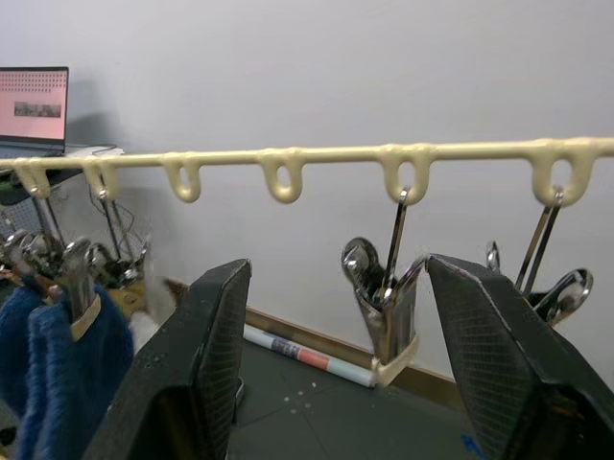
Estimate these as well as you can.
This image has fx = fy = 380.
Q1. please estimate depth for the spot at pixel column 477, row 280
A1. around 80 mm

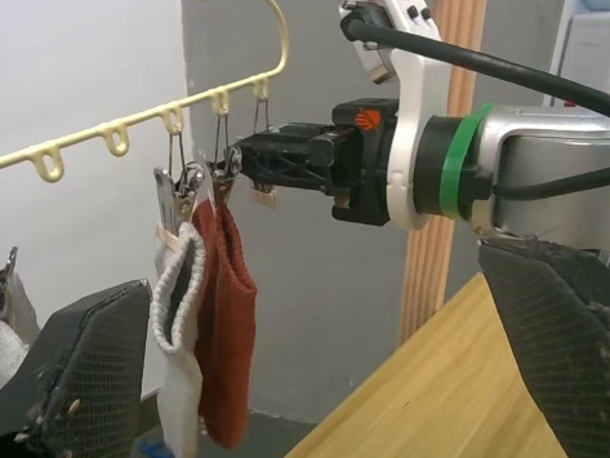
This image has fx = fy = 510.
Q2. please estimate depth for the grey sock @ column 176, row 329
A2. around 233 mm

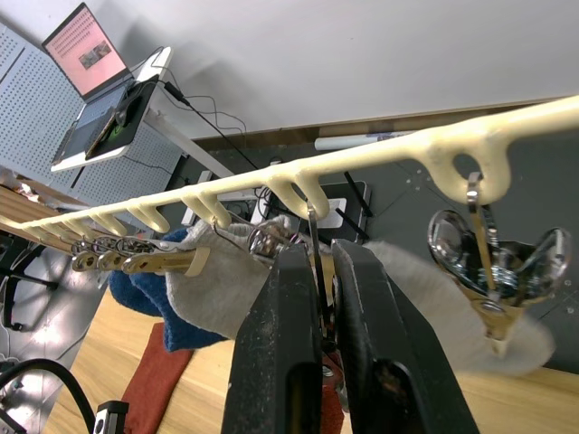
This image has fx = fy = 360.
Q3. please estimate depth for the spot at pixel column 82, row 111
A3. around 1313 mm

